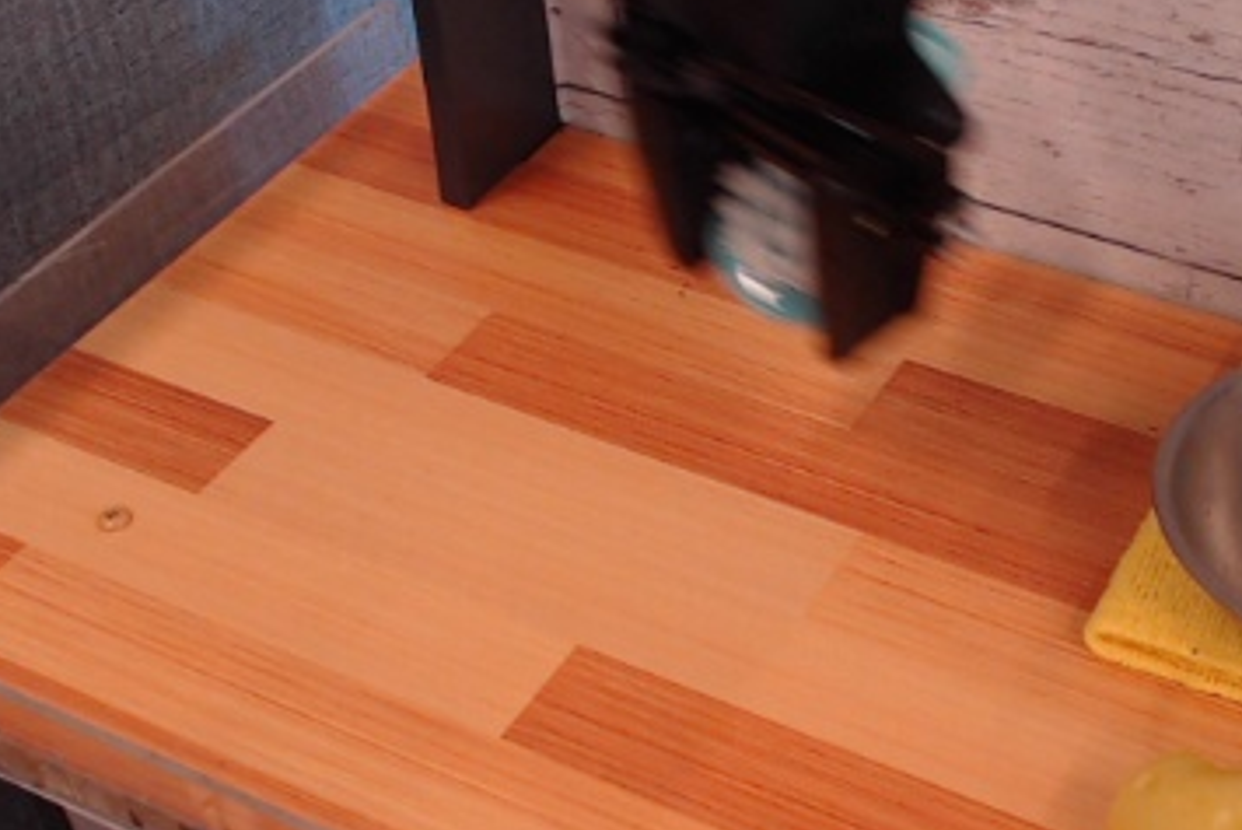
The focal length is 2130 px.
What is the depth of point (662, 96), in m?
0.452
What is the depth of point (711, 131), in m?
0.469
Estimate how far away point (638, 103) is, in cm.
45.8
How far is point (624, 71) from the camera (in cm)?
45.5
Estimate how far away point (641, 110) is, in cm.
45.8
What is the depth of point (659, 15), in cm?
44.2
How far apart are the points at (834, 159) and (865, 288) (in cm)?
2.7
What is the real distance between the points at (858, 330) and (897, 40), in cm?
6.1
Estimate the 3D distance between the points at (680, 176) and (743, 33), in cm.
5.5
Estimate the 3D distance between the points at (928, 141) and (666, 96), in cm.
7.4
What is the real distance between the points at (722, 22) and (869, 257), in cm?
5.5
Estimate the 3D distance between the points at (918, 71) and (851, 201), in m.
0.029
